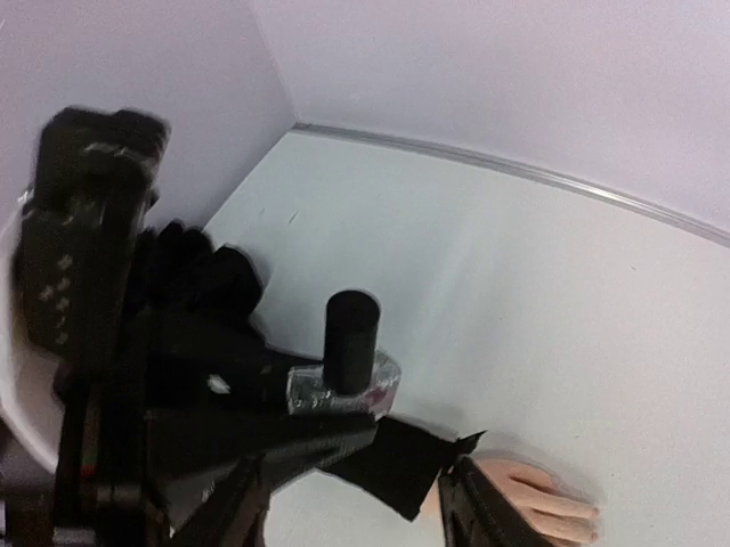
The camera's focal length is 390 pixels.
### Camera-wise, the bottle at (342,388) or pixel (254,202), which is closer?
It's the bottle at (342,388).

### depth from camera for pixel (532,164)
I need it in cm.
It's 55.8 centimeters away.

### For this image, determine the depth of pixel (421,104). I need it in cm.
Approximately 58.6 centimeters.

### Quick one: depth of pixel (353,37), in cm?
I'd say 53.7 centimeters.

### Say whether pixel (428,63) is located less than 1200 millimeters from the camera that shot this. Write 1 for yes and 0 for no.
1

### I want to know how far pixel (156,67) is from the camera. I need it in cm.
Its depth is about 47.5 centimeters.

